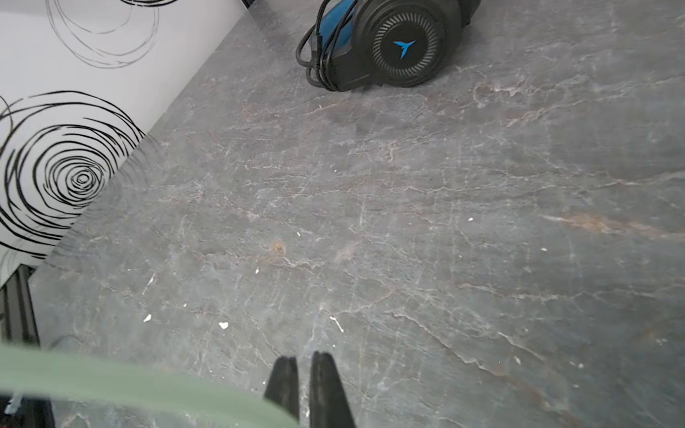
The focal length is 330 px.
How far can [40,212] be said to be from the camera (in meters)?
0.577

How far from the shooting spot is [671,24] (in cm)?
26.4

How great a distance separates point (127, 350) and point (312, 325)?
227 millimetres

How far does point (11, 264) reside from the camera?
56.7cm

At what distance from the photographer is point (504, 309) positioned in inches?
8.77

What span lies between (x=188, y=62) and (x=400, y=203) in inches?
25.79

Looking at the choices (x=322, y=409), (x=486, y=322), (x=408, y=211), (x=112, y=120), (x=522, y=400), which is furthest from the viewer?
(x=112, y=120)

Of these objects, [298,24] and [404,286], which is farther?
[298,24]

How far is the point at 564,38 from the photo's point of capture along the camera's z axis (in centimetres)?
29.7

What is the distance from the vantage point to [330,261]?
292 mm

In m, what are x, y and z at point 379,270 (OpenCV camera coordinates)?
(0.027, 0.040, 0.268)

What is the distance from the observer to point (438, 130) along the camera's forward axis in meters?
0.308

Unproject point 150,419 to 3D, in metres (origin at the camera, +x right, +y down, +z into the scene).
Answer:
(-0.171, 0.170, 0.292)

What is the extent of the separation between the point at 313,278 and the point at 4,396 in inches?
15.30

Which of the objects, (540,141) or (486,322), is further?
(540,141)

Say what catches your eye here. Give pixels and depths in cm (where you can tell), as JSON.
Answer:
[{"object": "black headset", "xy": [403, 25], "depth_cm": 28.8}, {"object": "pale cable", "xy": [94, 375]}]

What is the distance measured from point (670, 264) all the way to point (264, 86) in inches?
18.28

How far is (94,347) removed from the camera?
0.372 meters
